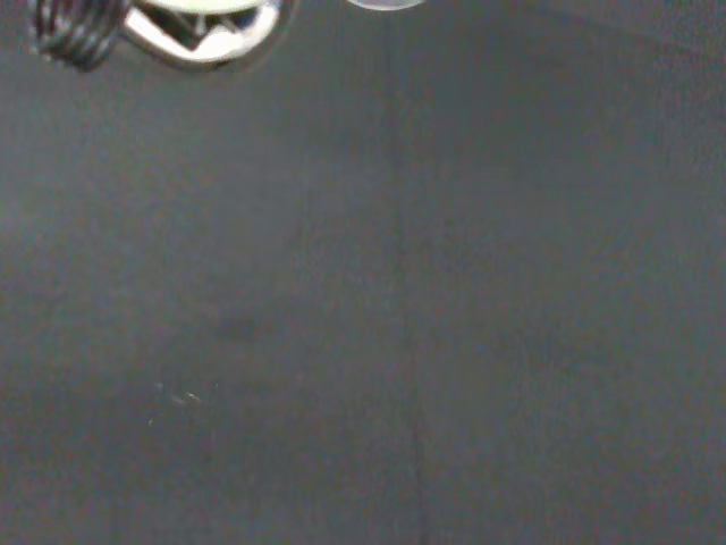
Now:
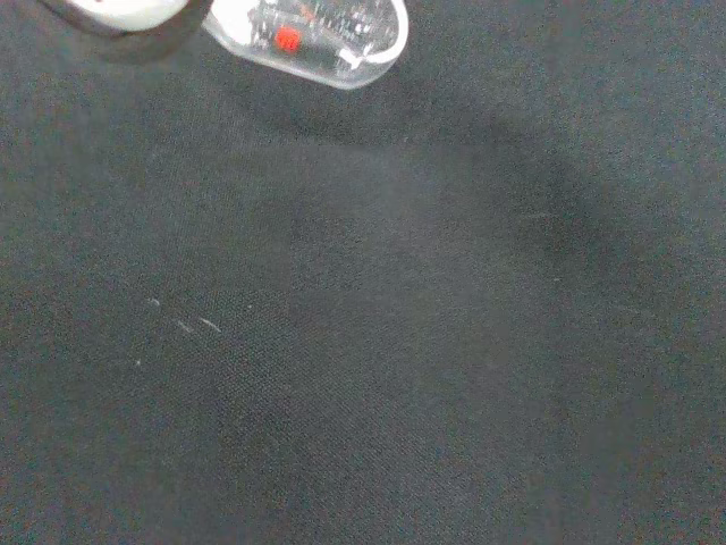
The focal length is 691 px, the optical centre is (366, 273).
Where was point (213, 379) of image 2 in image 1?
[198, 429]
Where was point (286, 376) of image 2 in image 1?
[244, 424]
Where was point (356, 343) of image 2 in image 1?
[287, 402]
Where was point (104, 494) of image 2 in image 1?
[135, 501]
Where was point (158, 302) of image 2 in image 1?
[161, 383]
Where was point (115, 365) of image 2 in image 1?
[137, 423]
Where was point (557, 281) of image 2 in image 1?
[413, 357]
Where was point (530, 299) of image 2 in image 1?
[396, 369]
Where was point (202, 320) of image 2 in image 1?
[189, 393]
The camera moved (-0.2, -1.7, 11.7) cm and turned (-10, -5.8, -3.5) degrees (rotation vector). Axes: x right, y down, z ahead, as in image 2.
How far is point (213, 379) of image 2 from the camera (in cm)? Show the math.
Same point in image 1: (198, 429)
Lens distortion: small
With the camera's turn undone = (198, 429) rotated by (10, 5.8, 3.5) degrees = (268, 296)
Parallax in y = 296 - 379 = -83 px
Pixels from centre = 296 - 273 = 23 px
Depth = (focal length * move down - pixels from centre * move ahead) / parallax = (691 * (-1.7) - 23 * 11.7) / (-83) = (-1174.7 - 269.1) / (-83) = -1443.8 / (-83) = 17.4 cm
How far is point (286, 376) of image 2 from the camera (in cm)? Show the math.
Same point in image 1: (244, 424)
Lens distortion: small
With the camera's turn undone = (244, 424) rotated by (10, 5.8, 3.5) degrees = (312, 295)
Parallax in y = 295 - 376 = -81 px
Pixels from centre = 295 - 273 = 22 px
Depth = (focal length * move down - pixels from centre * move ahead) / parallax = (691 * (-1.7) - 22 * 11.7) / (-81) = (-1174.7 - 257.4) / (-81) = -1432.1 / (-81) = 17.7 cm
